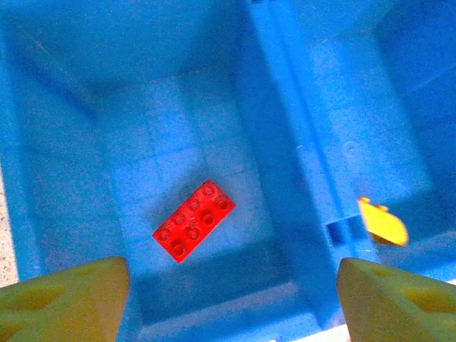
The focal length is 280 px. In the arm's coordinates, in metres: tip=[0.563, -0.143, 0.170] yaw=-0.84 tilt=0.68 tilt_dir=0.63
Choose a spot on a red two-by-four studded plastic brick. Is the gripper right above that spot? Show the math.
Red two-by-four studded plastic brick: pixel (194, 221)
Going straight down, the gripper lands at: (219, 245)
Offset right in the picture ~ -0.020 m
Offset up in the picture ~ 0.019 m
Picture right, in the arm's axes = (cos(yaw), sin(yaw)) = (cos(-0.84), sin(-0.84)) = (0.667, -0.745)
Picture up, in the arm's axes = (-sin(yaw), cos(yaw)) = (0.745, 0.667)
Move = offset right * picture right + offset up * picture up = -0.020 * (0.667, -0.745) + 0.019 * (0.745, 0.667) = (0.001, 0.028) m
Goal = tip + move = (0.563, -0.143) + (0.001, 0.028) = (0.564, -0.115) m
Distance to move = sqrt(0.001**2 + 0.028**2) = 0.028 m
Lined up (within 0.02 m)? 0.028 >= 0.02, so no
